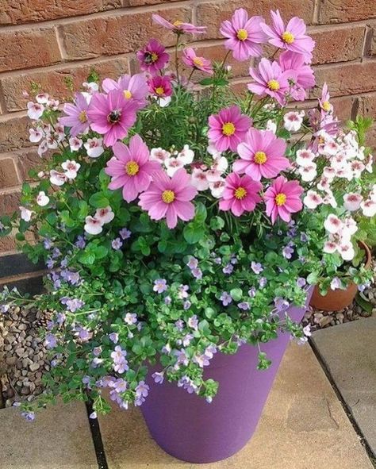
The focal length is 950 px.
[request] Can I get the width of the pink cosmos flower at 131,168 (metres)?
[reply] 0.07
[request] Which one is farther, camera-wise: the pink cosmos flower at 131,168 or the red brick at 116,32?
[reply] red brick
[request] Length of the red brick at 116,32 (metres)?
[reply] 0.21
